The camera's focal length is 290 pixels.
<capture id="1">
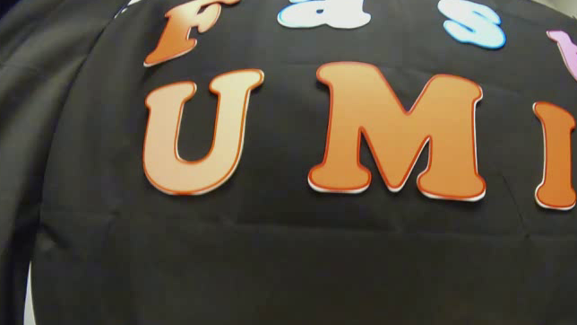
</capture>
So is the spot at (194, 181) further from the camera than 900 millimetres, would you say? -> No
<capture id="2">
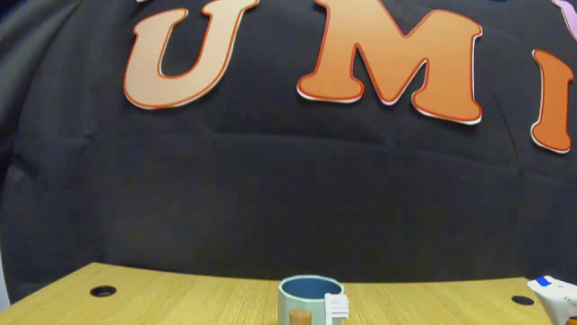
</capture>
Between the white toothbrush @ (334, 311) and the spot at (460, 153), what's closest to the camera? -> The white toothbrush @ (334, 311)
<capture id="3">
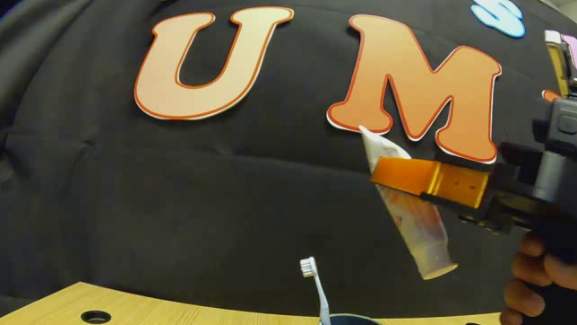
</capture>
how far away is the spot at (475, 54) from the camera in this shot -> Approximately 542 millimetres
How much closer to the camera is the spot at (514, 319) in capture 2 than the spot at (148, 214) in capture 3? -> 191 millimetres
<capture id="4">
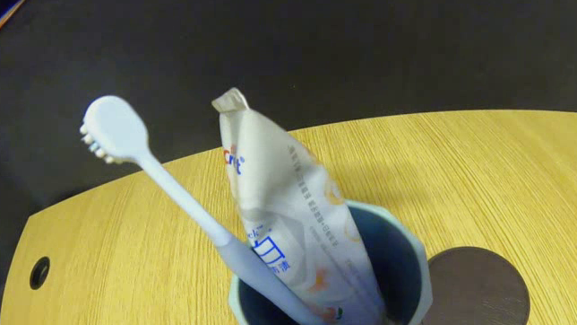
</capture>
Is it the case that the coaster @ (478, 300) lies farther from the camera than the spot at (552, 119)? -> No
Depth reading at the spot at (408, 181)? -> Approximately 308 millimetres
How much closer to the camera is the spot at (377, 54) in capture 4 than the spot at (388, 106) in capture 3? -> 245 millimetres
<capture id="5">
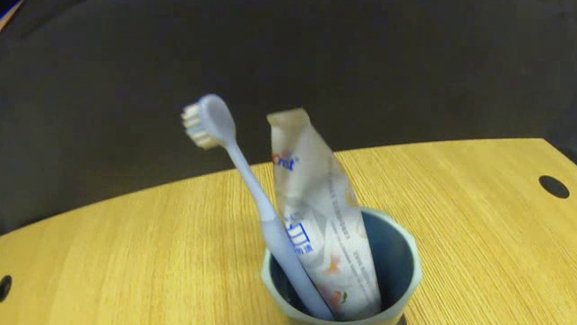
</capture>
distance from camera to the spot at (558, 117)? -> Approximately 360 millimetres
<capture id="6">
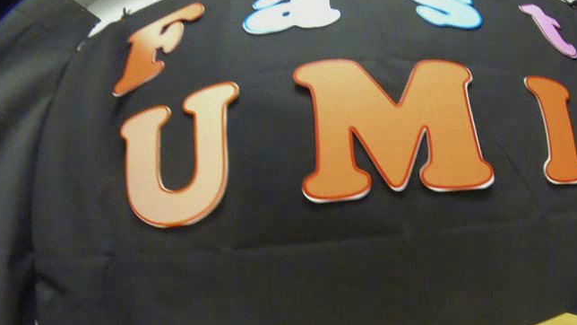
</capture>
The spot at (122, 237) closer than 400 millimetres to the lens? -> No
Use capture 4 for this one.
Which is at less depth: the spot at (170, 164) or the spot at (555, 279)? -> The spot at (555, 279)
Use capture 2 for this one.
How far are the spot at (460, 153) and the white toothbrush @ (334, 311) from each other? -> Approximately 514 millimetres
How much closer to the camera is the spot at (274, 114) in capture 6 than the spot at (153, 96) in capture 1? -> 111 millimetres
